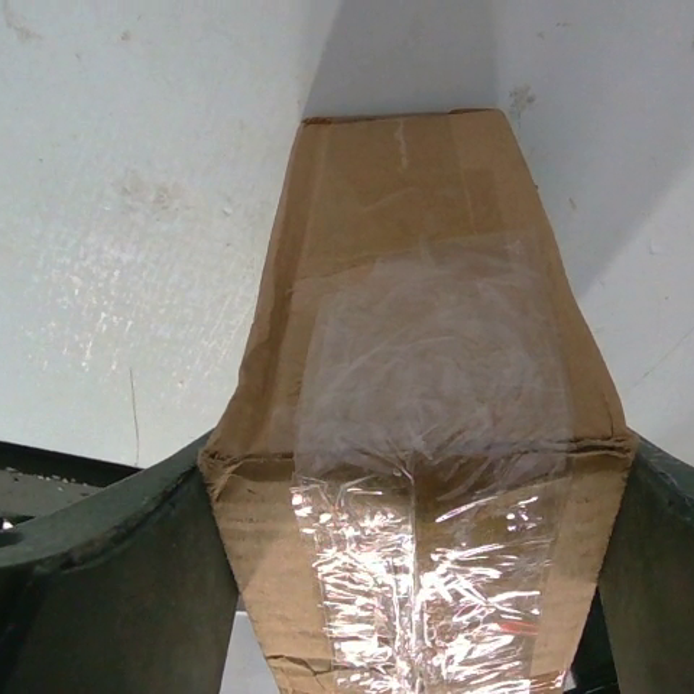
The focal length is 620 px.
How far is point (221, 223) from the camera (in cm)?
25.1
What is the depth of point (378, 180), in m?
0.18
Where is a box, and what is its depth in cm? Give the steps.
Location: (421, 420)
Endpoints: (230, 402), (617, 400)
Apparent size = √((617 - 230)² + (402 - 400)²) = 387 px
True size ≈ 7.3 cm
Distance = focal length · true size / apparent size = 620 · 7.3 / 387 = 11.7 cm
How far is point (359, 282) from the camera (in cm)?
14.4
